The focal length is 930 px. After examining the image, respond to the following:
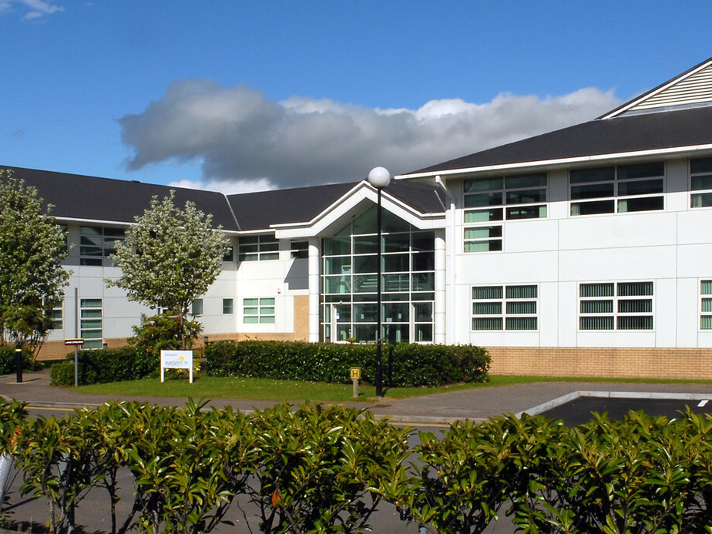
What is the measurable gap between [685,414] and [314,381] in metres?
21.0

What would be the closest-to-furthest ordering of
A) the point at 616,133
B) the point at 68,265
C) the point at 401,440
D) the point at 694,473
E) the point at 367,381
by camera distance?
1. the point at 694,473
2. the point at 401,440
3. the point at 367,381
4. the point at 616,133
5. the point at 68,265

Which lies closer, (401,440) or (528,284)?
(401,440)

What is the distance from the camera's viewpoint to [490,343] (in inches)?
1196

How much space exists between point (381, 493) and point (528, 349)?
24.7 metres

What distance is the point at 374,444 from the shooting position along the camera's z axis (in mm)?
5910

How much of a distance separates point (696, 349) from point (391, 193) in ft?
40.5

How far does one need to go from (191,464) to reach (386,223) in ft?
95.6

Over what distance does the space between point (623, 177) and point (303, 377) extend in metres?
11.4

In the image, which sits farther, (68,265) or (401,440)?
(68,265)

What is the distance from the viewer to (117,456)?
6493 millimetres

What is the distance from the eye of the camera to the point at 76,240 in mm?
39622

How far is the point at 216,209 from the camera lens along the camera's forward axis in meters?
47.8

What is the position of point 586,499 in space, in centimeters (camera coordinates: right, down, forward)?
(129, 132, 531)

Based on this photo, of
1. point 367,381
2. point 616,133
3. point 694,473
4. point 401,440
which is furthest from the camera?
point 616,133

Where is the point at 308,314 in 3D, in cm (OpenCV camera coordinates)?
(-211, 211, 4057)

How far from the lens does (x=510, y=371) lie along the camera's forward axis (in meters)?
29.9

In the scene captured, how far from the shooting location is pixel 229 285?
4525 centimetres

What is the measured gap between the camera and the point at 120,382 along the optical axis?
90.2ft

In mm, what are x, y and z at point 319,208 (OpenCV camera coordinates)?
(-1807, -2794, 44768)

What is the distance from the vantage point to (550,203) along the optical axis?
2975cm

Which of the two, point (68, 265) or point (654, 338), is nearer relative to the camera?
point (654, 338)

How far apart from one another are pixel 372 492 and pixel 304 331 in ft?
118
